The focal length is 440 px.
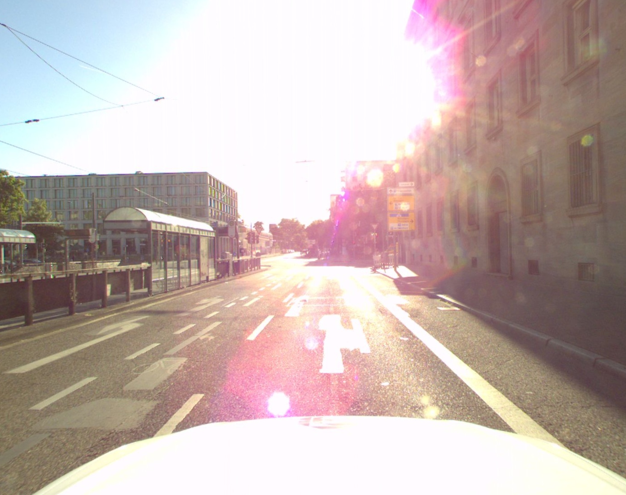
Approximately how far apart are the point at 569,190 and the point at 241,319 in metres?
10.7

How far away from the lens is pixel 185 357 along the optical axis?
6.38 metres

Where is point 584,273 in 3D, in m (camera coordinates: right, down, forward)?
(8.13, 0.77, 12.80)

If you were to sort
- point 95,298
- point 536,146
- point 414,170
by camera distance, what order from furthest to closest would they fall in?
point 414,170, point 536,146, point 95,298

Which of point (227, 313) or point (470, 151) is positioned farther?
point (470, 151)

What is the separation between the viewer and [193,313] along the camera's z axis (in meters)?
11.0

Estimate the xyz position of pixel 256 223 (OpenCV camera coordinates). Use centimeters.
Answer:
(-553, -232, 4341)

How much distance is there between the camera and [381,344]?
277 inches

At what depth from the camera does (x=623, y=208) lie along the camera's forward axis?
10.9 m

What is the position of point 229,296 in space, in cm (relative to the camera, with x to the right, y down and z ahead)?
(-283, 168, 1509)

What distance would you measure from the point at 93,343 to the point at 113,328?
1.47 meters

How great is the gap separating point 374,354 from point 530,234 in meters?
12.3

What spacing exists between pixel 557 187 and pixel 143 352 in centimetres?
1336

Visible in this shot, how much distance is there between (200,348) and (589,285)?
11.2 m

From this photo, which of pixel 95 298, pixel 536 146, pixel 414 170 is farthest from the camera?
pixel 414 170

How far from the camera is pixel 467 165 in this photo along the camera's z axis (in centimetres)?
2322

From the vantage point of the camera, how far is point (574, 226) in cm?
1312

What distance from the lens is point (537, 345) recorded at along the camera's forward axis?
690 centimetres

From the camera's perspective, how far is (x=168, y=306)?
41.2ft

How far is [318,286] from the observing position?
754 inches

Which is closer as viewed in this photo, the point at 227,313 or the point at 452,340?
the point at 452,340

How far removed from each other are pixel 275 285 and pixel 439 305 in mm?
9248

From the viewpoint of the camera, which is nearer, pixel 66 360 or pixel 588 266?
pixel 66 360
